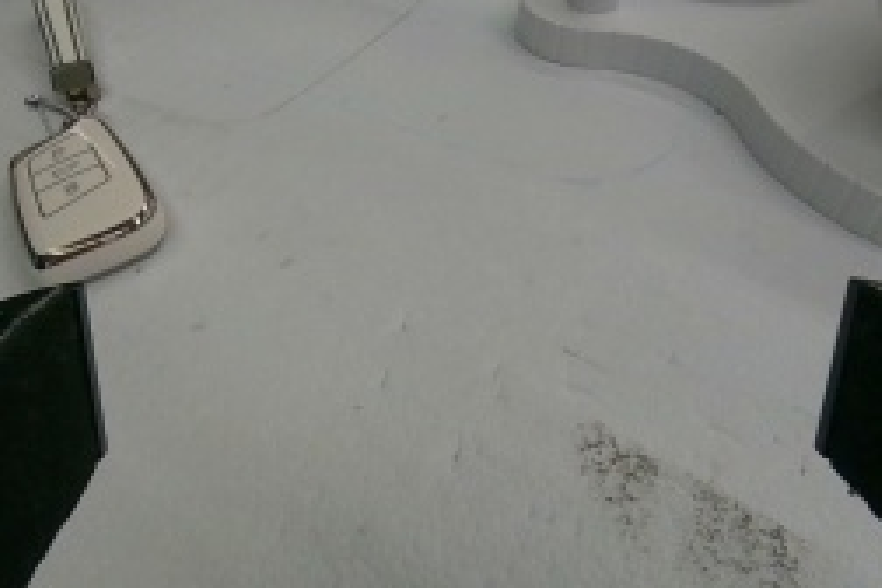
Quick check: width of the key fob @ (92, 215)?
1.5 inches
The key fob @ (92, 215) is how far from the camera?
8.7 inches
